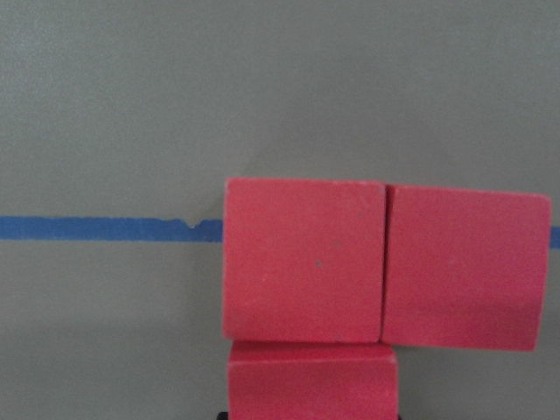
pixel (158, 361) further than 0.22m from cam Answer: no
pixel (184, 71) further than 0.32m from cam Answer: no
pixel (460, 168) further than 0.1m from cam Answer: yes
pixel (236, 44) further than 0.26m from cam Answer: no
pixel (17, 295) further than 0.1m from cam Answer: yes
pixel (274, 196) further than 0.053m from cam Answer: yes
